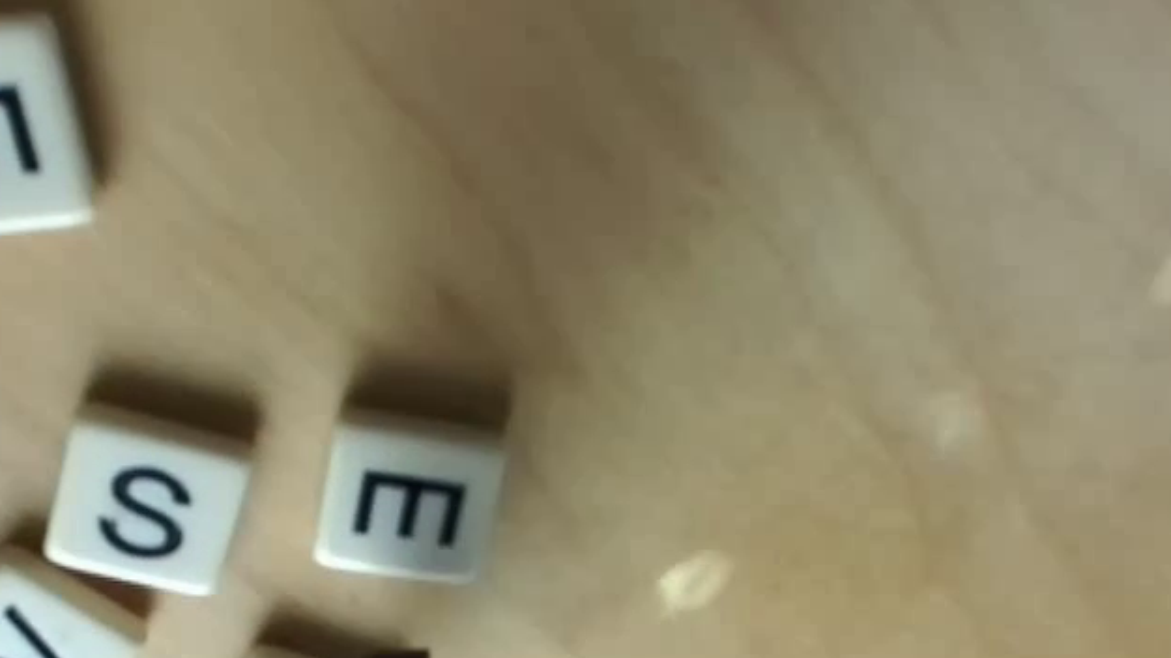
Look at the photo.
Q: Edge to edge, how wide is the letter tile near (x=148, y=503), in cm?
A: 1.9 cm
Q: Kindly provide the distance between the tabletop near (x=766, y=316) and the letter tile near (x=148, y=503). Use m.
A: 0.068 m
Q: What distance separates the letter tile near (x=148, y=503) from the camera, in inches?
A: 5.7 in
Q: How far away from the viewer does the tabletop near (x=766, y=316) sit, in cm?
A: 14.5 cm
